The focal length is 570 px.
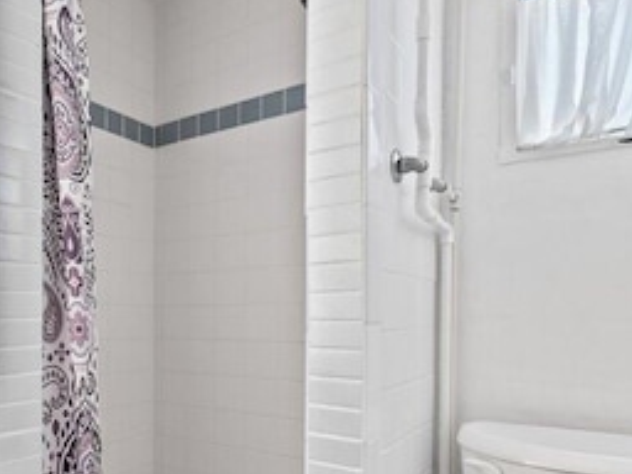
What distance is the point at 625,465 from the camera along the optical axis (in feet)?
3.98

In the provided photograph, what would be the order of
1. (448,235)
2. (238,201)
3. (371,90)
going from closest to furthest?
(371,90) → (448,235) → (238,201)

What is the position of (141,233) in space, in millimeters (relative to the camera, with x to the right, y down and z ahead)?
(-649, -13, 2015)

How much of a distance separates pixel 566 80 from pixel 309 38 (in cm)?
77

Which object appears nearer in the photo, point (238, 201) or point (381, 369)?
point (381, 369)

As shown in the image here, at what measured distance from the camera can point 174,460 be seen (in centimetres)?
195

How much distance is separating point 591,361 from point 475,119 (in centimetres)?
67

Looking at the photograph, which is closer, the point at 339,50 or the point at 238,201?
the point at 339,50

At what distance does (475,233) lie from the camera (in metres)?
1.68

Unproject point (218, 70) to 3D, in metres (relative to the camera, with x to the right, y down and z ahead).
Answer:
(-0.37, -0.57, 2.06)

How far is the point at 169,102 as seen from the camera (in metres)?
2.13

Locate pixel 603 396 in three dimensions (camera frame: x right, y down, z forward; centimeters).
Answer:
(62, 39, 152)

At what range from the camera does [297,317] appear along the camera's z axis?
1.82 m

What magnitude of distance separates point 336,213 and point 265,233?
0.84 metres

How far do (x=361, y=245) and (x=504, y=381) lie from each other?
75 cm

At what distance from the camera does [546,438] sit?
136 centimetres

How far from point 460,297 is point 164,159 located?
1128 mm

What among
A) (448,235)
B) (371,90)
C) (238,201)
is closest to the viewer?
(371,90)

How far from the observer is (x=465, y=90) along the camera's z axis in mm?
1751

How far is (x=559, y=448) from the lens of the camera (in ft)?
4.21

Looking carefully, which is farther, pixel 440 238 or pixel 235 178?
pixel 235 178

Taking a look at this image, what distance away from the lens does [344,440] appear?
1.03 meters

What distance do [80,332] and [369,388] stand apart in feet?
1.97
